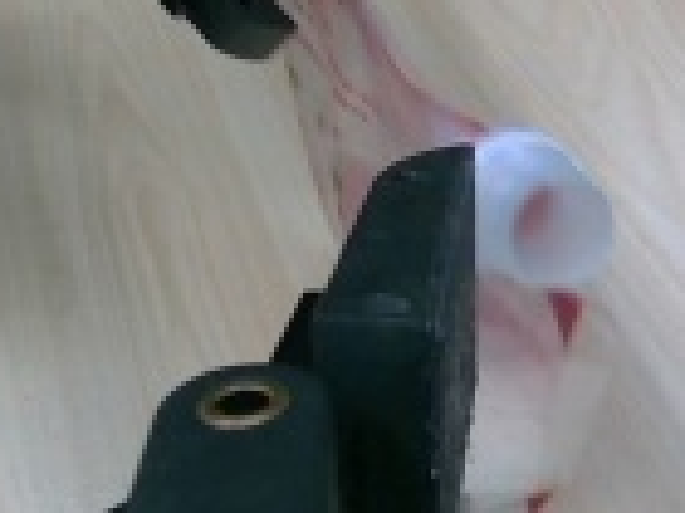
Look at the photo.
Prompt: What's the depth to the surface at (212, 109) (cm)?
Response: The surface at (212, 109) sits 41.1 cm from the camera.

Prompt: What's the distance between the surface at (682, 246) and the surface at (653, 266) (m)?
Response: The straight-line distance between the surface at (682, 246) and the surface at (653, 266) is 0.013 m.

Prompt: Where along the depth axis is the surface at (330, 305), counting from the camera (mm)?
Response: From the lens, the surface at (330, 305) is about 76 mm away.

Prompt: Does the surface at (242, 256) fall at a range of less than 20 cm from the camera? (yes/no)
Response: No.

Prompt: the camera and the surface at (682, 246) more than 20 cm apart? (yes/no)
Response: Yes.

